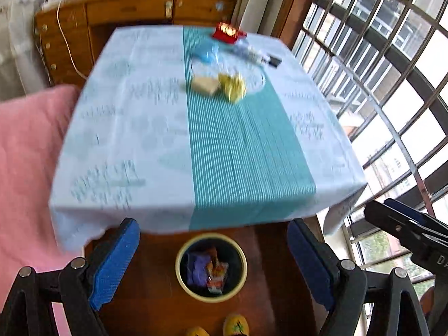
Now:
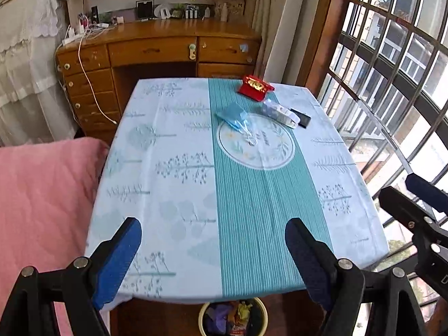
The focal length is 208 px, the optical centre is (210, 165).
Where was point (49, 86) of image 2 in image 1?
[26, 50]
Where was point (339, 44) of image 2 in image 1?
[313, 4]
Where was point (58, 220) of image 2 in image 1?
[32, 162]
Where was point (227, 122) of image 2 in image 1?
[199, 56]
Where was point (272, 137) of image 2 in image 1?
[243, 71]
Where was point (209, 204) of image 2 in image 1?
[180, 119]
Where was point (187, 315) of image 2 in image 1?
[165, 270]
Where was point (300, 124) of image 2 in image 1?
[270, 63]
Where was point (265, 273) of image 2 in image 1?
[240, 183]
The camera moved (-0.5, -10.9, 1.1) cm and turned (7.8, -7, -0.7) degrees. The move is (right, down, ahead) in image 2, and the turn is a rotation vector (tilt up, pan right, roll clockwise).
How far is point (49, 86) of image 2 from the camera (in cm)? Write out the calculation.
Match in image 1: (26, 50)
Lens distortion: too large to triangulate
Depth ≈ 92.5 cm
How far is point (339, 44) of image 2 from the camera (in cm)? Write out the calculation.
Match in image 1: (313, 4)
Lens distortion: too large to triangulate
Depth ≈ 68.2 cm
